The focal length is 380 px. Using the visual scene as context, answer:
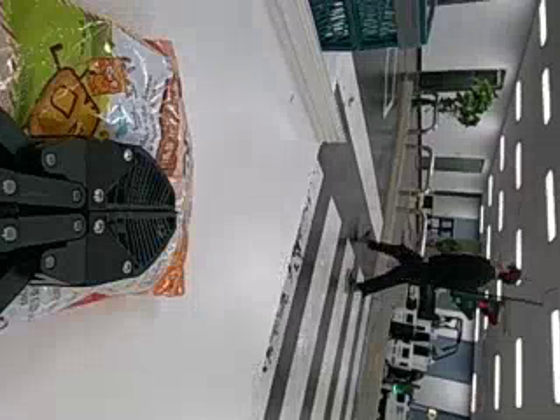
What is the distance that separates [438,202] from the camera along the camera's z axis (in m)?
13.986

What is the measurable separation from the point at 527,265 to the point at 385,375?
392.9cm

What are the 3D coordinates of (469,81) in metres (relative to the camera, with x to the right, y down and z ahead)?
(5.279, -3.584, 10.319)

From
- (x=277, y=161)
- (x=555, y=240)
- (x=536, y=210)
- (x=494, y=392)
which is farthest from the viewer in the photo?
(x=494, y=392)

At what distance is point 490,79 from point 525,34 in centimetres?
150.8

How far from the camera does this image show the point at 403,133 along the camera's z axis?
7.409m

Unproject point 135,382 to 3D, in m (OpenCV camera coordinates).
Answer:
(-0.107, 0.128, 0.284)

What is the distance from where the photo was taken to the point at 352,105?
393.6 centimetres

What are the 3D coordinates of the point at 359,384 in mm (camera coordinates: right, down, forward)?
(1265, 2763, 5978)

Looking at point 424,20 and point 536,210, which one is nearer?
point 424,20

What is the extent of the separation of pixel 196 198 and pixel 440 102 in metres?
8.690

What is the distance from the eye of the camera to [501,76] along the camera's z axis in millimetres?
9845

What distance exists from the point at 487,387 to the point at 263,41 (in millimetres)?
12061

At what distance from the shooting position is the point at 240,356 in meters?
0.433

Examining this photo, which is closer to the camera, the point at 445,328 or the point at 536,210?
the point at 536,210

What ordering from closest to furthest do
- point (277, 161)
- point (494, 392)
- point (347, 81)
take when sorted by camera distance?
point (277, 161)
point (347, 81)
point (494, 392)

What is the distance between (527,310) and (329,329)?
17.217ft

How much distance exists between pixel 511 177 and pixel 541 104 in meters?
2.642

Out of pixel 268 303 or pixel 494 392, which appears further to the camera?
pixel 494 392

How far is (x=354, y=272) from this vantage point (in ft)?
15.698

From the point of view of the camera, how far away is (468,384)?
11.877 metres

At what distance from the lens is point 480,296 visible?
5.815m

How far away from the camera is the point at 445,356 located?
1211.7cm
